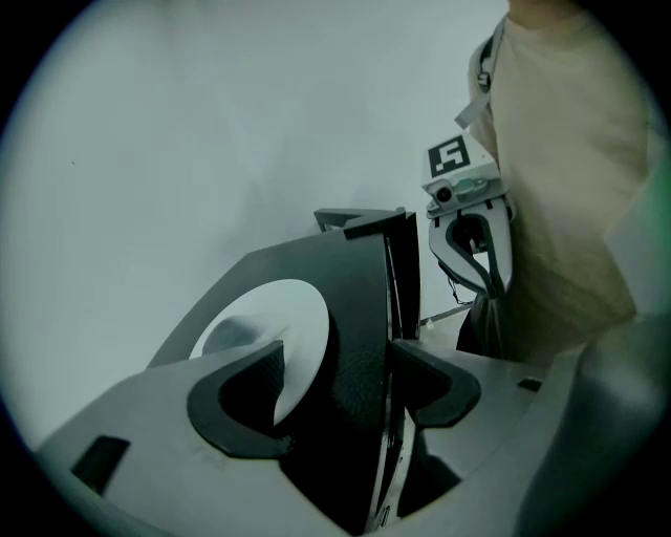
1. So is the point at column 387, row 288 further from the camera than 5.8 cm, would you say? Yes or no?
yes
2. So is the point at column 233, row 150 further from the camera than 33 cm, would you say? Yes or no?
yes
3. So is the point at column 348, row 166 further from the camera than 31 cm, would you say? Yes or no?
yes
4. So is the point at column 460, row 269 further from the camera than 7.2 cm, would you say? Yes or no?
yes
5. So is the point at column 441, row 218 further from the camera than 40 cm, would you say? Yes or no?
no
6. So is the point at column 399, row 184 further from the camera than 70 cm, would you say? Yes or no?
no
